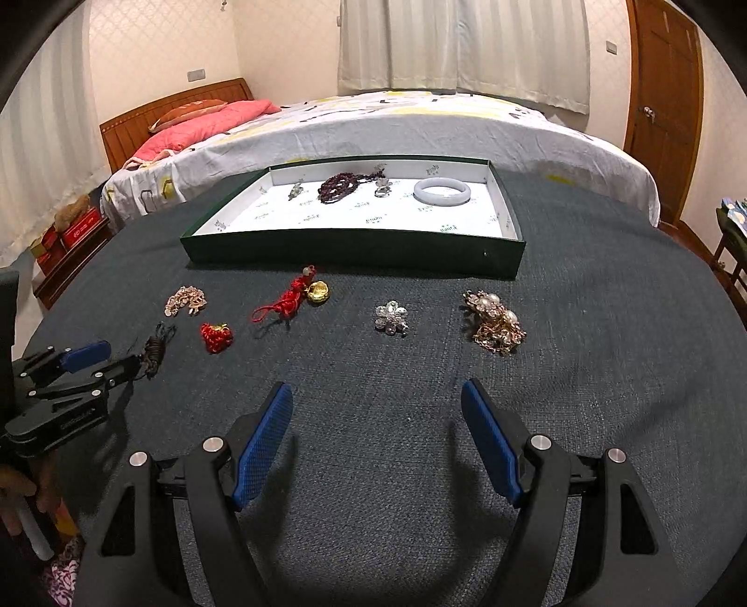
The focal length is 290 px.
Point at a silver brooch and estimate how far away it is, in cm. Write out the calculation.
Position in the image: (390, 317)
Opposite edges: (390, 334), (393, 300)
Span in the image = sqrt((393 - 390)^2 + (334 - 300)^2) = 34 px
True span: about 2.1 cm
Depth = focal length * true span / span in the image = 290 * 2.1 / 34 = 17.9 cm
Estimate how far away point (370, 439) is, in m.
0.13
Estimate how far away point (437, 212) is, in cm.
28.0
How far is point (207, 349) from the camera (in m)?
0.18
